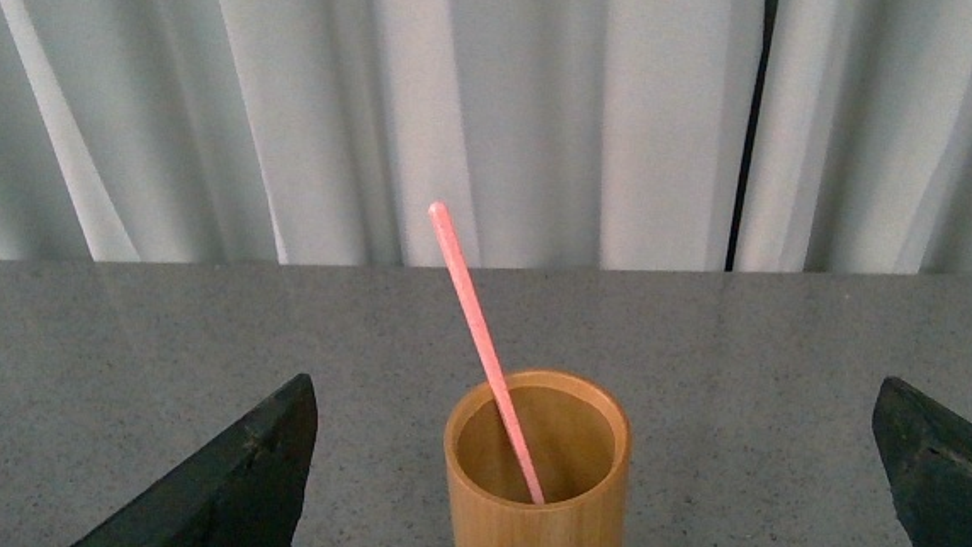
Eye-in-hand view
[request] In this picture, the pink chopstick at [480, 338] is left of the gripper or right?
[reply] Left
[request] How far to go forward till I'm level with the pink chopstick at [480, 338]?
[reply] Around 17.1 centimeters
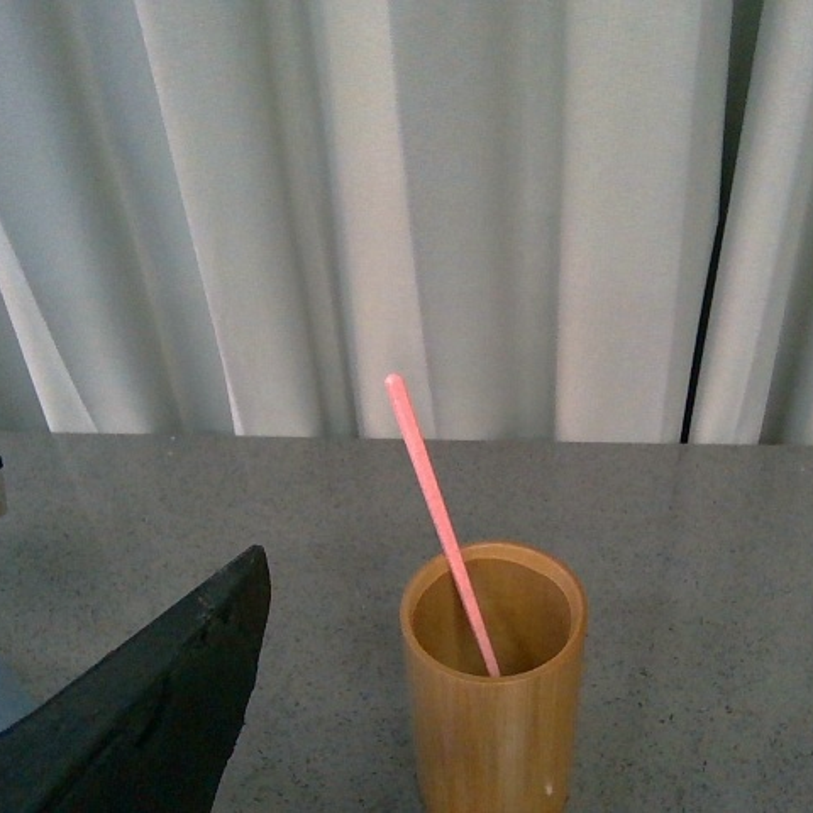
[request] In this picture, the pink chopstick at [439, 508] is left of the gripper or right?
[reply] Left
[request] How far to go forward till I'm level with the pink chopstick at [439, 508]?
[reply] Around 16.9 centimeters
